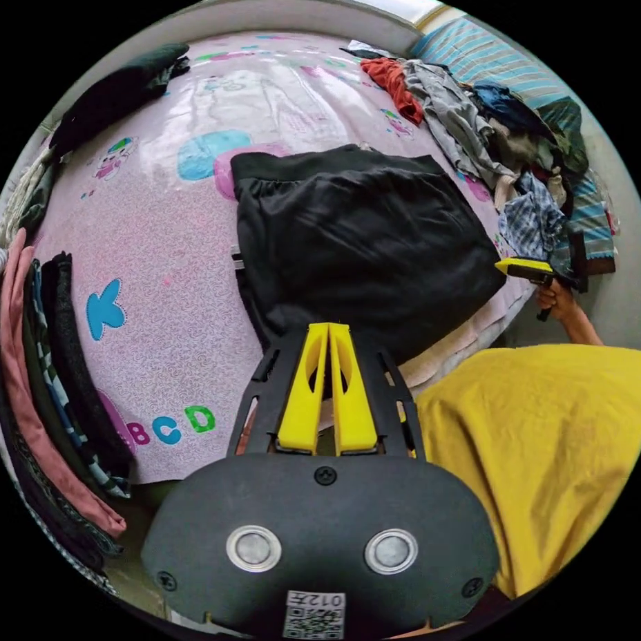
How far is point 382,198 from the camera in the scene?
278 mm

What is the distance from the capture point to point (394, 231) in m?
0.286

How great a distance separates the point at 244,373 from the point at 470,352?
53.4 centimetres

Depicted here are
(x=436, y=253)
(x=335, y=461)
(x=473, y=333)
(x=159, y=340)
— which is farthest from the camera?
(x=473, y=333)

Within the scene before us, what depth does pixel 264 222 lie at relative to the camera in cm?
24.5

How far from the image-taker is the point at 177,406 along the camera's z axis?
244mm

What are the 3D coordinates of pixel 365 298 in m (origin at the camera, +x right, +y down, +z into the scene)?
(0.062, -0.032, 0.265)

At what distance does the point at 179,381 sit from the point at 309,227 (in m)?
0.304

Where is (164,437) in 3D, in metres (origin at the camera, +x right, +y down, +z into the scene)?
(-0.267, 0.195, 0.226)

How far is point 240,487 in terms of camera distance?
4.0 cm

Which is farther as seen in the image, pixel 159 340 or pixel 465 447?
pixel 159 340

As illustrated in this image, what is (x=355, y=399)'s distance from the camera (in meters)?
0.076

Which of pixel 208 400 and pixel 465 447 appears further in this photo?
pixel 208 400

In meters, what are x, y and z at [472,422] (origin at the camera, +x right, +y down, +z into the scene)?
(0.207, 0.135, 0.191)

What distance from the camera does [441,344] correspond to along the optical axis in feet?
1.253

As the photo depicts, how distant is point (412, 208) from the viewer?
306mm

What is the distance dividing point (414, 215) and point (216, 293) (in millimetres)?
366

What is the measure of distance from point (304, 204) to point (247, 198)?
85 millimetres

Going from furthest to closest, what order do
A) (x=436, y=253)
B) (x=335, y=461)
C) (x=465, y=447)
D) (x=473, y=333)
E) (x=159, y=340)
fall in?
(x=473, y=333) > (x=436, y=253) > (x=159, y=340) > (x=465, y=447) > (x=335, y=461)

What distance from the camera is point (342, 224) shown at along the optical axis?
0.848ft

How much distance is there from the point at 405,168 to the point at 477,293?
31.6cm

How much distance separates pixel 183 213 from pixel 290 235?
0.681 feet

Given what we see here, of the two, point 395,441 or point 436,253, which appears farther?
point 436,253
